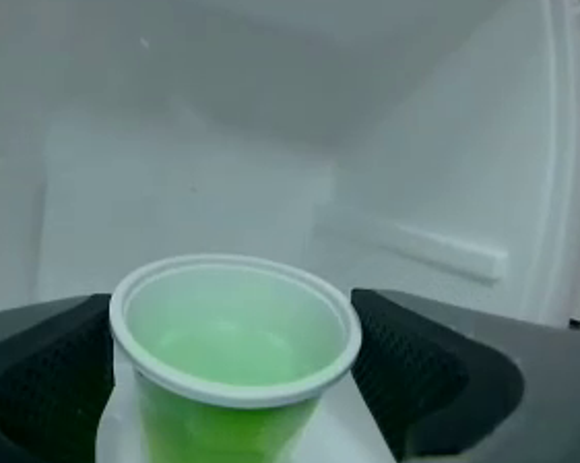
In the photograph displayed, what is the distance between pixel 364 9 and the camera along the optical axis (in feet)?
0.54

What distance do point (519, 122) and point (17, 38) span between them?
0.27 meters

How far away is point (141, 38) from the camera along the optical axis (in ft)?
0.52

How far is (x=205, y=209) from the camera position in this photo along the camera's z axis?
208mm

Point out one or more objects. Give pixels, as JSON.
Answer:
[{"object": "green cup", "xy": [219, 412]}]

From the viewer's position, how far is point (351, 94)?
0.706ft

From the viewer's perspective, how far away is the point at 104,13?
5.58 inches

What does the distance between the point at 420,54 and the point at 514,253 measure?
118 millimetres

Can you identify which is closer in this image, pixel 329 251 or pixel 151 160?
pixel 151 160

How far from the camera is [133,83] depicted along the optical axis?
0.542ft

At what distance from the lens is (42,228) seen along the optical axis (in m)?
0.17

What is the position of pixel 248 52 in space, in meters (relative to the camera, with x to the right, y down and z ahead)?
(-0.027, -0.123, 0.191)

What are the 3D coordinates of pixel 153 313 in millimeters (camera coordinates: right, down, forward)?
(-41, 27, 93)

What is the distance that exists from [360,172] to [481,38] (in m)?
0.11

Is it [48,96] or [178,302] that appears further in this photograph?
[48,96]

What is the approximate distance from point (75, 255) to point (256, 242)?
0.12 meters

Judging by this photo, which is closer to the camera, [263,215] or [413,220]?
[413,220]

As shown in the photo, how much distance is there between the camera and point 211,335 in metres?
0.10
